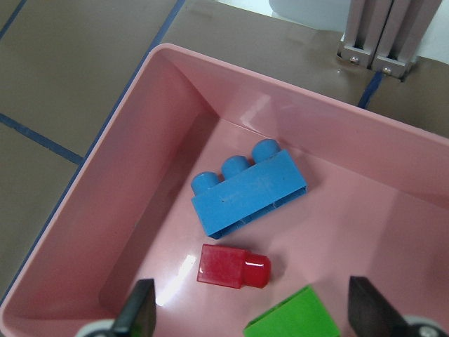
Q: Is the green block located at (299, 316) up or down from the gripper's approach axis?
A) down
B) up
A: A
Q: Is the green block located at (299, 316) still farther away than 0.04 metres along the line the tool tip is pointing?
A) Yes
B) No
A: A
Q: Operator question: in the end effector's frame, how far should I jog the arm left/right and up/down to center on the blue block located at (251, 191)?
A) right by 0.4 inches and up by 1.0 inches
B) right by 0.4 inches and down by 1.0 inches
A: A
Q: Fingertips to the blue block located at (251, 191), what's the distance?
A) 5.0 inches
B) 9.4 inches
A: A
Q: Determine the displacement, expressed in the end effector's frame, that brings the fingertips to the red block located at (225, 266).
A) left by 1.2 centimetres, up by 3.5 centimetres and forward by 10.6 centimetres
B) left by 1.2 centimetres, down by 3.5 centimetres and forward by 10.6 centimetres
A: B
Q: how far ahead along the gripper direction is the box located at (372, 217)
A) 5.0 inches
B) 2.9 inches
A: A
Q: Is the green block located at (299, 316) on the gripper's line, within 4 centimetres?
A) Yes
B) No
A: B
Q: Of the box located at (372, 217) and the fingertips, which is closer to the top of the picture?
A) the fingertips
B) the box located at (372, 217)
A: B
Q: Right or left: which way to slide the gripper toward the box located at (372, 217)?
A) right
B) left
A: A
